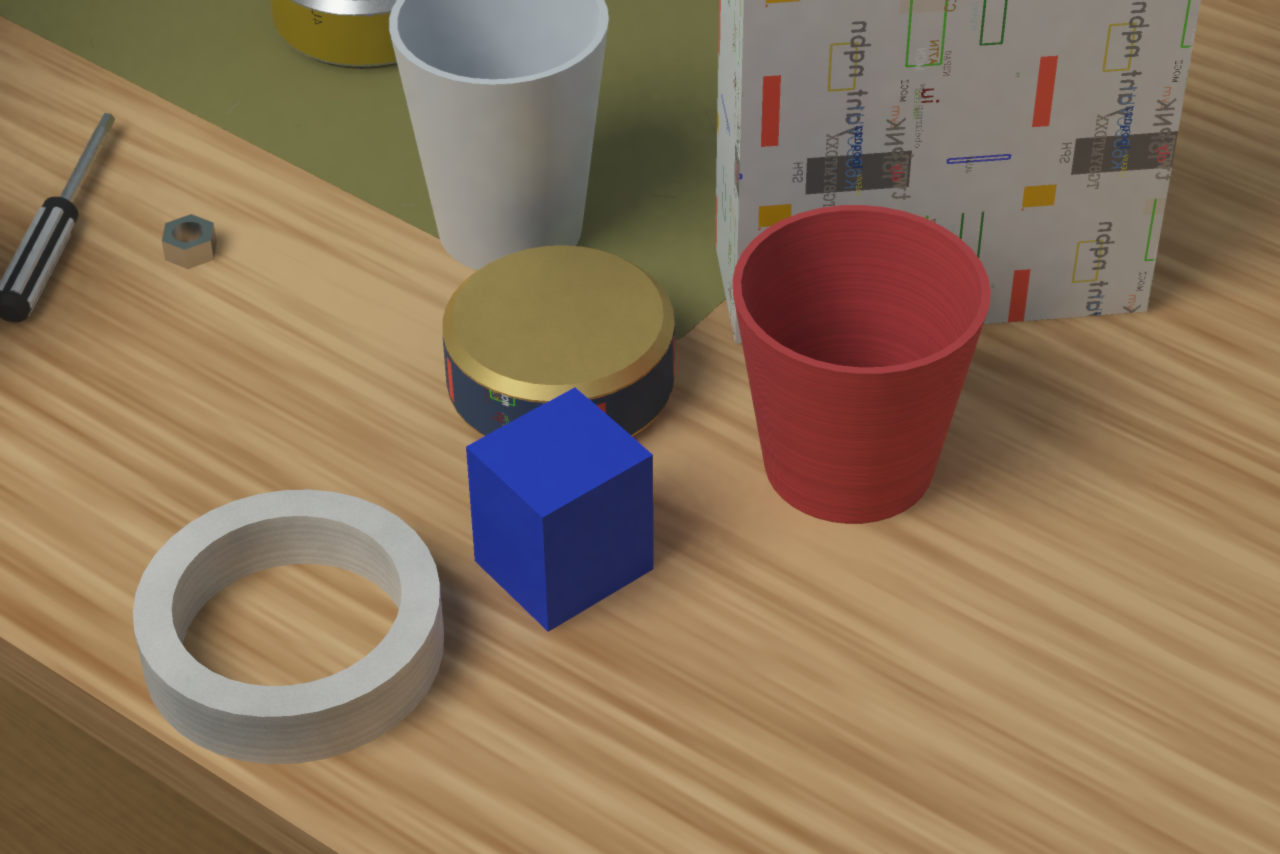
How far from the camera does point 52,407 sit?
946 mm

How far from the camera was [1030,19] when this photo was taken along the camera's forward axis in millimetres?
877

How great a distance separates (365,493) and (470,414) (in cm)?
4.8

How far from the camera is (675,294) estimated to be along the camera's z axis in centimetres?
98.9

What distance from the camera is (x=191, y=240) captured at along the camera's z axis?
1.014 metres

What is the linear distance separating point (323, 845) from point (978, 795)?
20.9 cm

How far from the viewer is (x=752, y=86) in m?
0.884

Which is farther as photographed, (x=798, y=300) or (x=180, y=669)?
(x=798, y=300)

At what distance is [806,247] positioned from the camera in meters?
0.897

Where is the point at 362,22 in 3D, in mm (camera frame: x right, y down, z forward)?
(-117, -171, 1076)

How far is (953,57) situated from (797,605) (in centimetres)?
19.8

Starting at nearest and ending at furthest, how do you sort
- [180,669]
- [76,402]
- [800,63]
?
[180,669], [800,63], [76,402]

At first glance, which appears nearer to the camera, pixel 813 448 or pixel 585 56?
pixel 813 448

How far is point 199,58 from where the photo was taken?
1103mm

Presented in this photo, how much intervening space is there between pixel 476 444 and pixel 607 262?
127mm

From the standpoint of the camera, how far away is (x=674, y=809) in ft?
2.658

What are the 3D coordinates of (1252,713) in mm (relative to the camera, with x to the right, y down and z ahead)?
(201, 94, 837)
